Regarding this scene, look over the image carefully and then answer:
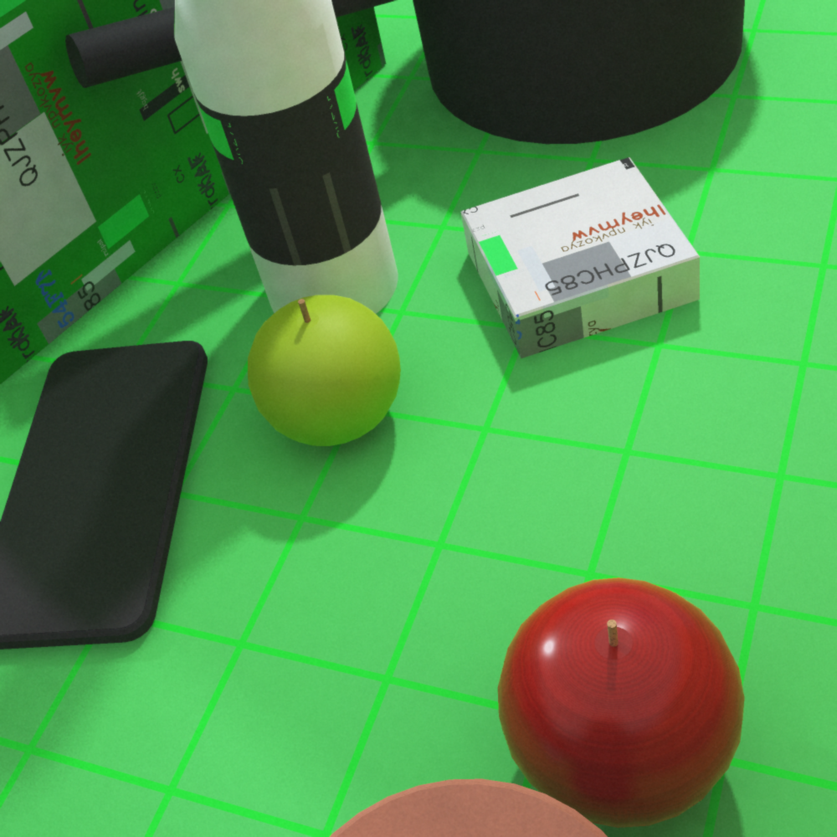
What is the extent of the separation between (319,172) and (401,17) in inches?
10.23

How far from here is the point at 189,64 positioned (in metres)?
0.45

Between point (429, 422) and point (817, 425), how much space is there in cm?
14.9

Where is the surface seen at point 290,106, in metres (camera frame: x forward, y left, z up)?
(0.451, 0.047, 0.115)

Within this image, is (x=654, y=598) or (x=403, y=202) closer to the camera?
(x=654, y=598)

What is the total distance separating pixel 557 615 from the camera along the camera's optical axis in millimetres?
353

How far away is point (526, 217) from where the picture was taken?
526 millimetres

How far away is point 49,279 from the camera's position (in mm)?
548

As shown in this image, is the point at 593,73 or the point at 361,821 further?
the point at 593,73

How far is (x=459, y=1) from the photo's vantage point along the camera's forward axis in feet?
1.83

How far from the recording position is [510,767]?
391 mm

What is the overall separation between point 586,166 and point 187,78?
19.1 centimetres

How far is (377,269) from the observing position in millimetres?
527

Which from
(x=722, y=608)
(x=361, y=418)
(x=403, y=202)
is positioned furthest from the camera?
(x=403, y=202)

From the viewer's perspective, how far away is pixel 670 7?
21.50 inches

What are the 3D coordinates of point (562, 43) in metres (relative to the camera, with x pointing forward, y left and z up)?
(0.551, -0.065, 0.169)

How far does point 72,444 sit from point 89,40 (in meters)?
0.16
